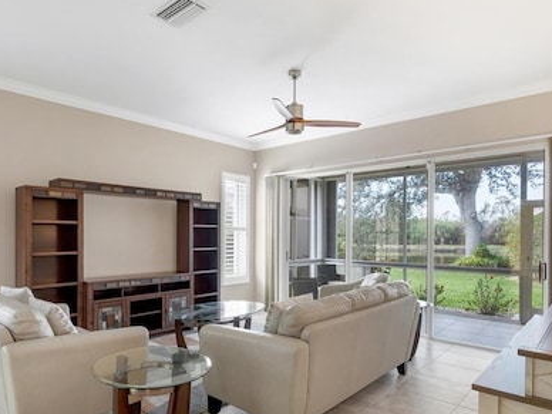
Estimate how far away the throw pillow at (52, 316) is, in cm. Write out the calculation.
Edge pixels: (35, 297), (65, 335)
True size ~ 31.8 cm
Size in the image = sqrt((65 - 35)**2 + (335 - 297)**2) = 48 px
Focal length ~ 390 px
Distance = focal length * true size / size in the image = 390 * 31.8 / 48 = 258.4 cm
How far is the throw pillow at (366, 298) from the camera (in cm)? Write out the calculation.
Edge pixels: (350, 302), (382, 292)
True size ~ 25.5 cm
Size in the image = sqrt((382 - 350)**2 + (302 - 292)**2) = 34 px
Distance = focal length * true size / size in the image = 390 * 25.5 / 34 = 292.5 cm
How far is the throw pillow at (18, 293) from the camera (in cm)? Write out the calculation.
Edge pixels: (0, 286), (33, 297)
True size ~ 27.9 cm
Size in the image = sqrt((33 - 0)**2 + (297 - 286)**2) = 35 px
Distance = focal length * true size / size in the image = 390 * 27.9 / 35 = 310.9 cm
